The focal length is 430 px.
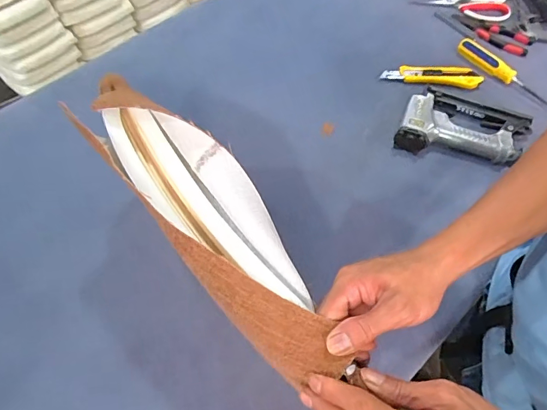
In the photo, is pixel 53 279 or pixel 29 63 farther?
pixel 29 63

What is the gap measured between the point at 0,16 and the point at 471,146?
4.551 feet

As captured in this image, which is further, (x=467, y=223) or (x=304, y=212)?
(x=304, y=212)

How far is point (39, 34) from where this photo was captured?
1414 mm

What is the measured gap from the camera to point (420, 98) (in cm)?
67.6

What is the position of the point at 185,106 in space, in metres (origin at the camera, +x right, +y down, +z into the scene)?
(-0.142, -0.161, 0.703)

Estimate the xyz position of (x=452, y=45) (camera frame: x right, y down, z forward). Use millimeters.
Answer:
(331, -295, 766)

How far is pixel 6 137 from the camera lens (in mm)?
716

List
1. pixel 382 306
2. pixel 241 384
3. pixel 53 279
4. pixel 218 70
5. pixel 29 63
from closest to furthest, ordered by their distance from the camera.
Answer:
pixel 382 306 → pixel 241 384 → pixel 53 279 → pixel 218 70 → pixel 29 63

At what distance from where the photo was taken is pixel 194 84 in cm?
73.4

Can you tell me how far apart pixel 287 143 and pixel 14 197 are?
1.331ft

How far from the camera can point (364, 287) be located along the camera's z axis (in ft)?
1.106

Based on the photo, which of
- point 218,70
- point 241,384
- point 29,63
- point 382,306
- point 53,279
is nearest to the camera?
point 382,306

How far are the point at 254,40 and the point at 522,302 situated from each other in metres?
0.652

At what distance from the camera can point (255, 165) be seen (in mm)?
645

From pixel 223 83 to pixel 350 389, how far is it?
57.2cm

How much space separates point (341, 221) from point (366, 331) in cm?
30.8

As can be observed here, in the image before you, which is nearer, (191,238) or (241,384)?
(191,238)

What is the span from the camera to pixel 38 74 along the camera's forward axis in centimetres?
147.7

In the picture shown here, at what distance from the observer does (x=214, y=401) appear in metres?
0.497

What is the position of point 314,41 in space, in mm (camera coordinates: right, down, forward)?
(80, -314, 812)

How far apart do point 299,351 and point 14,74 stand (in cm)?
151.9

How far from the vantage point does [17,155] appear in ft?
2.247
